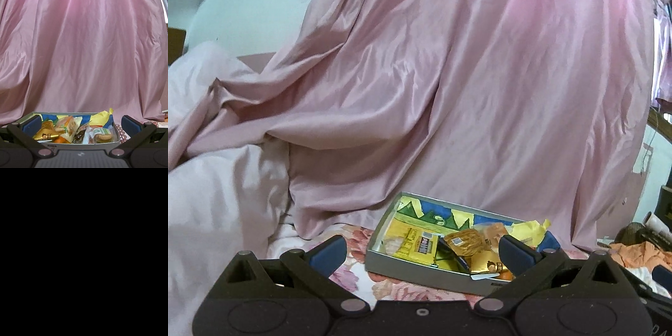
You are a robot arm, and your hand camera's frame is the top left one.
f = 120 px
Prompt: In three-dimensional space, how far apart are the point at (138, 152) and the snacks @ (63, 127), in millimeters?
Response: 297 mm

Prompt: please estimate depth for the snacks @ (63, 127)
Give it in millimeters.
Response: 323 mm

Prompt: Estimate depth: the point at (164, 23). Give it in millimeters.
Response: 528 mm

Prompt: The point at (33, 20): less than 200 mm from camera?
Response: no

